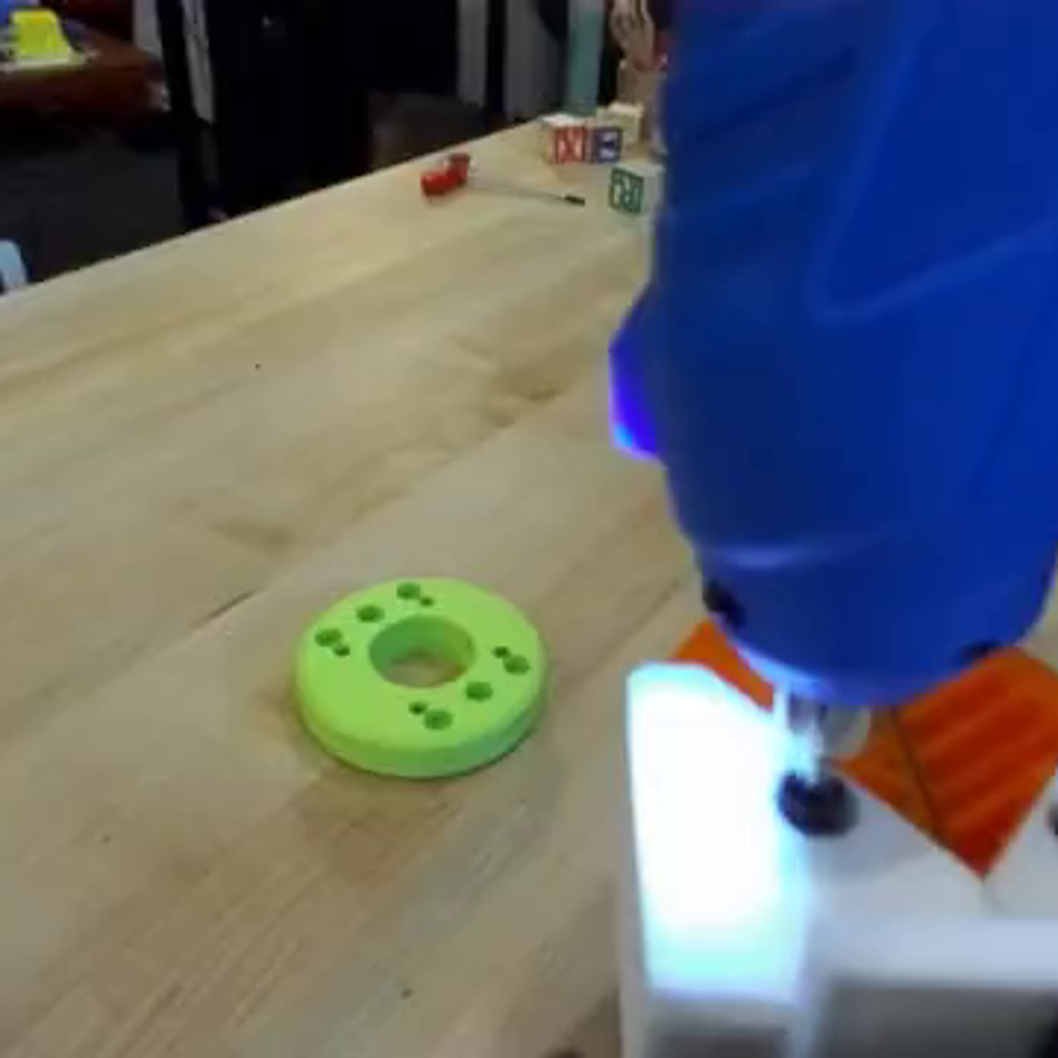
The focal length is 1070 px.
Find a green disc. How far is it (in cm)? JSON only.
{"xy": [424, 650], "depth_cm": 40.5}
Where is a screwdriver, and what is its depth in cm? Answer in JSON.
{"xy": [451, 174], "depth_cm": 83.9}
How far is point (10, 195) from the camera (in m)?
2.98
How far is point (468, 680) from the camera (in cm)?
37.5
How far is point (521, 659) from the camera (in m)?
0.39
